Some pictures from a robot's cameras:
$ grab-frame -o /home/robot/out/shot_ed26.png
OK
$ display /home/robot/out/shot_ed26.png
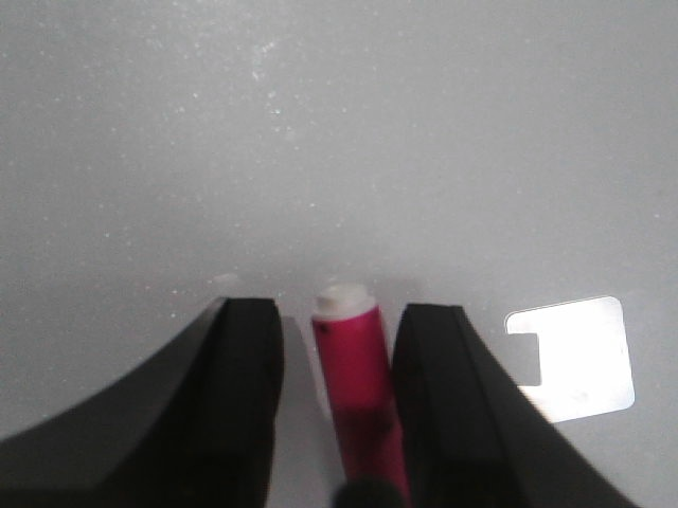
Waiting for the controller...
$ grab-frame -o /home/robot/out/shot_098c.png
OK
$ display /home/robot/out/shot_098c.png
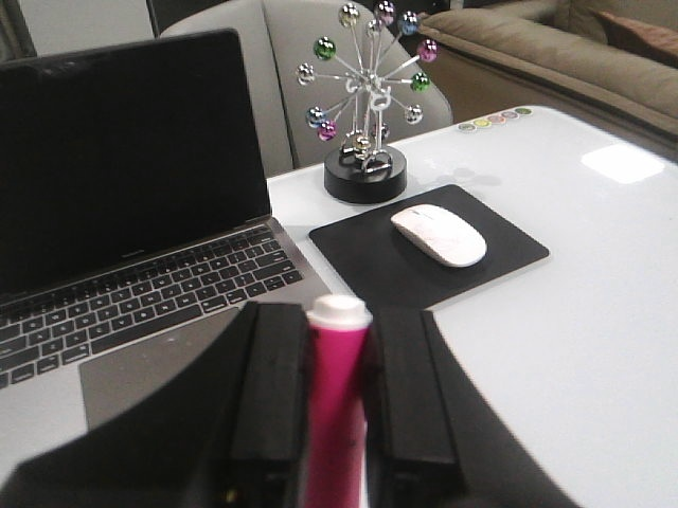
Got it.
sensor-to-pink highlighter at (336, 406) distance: 11 centimetres
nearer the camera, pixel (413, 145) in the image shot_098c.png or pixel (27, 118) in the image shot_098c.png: pixel (27, 118) in the image shot_098c.png
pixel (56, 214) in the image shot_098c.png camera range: 49 centimetres
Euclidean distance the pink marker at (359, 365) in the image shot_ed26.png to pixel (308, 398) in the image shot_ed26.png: 4 centimetres
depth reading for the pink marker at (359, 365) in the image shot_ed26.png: 11 centimetres
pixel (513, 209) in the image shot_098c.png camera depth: 61 centimetres
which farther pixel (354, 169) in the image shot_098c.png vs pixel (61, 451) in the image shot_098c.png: pixel (354, 169) in the image shot_098c.png
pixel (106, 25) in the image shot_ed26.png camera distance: 13 centimetres
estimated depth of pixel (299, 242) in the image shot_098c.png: 57 centimetres
